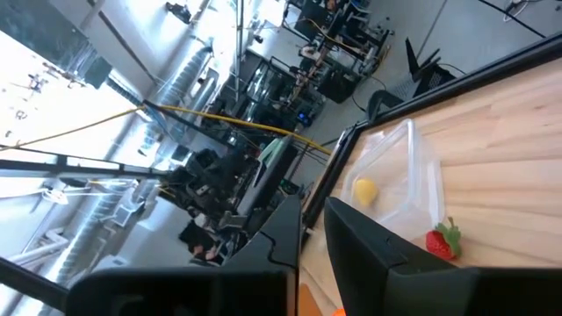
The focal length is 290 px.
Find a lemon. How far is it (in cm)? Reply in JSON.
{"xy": [365, 190], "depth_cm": 51.6}
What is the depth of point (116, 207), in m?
4.068
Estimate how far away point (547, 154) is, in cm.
26.6
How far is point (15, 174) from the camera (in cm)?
211.8
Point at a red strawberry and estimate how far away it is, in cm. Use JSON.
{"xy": [443, 237], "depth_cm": 30.2}
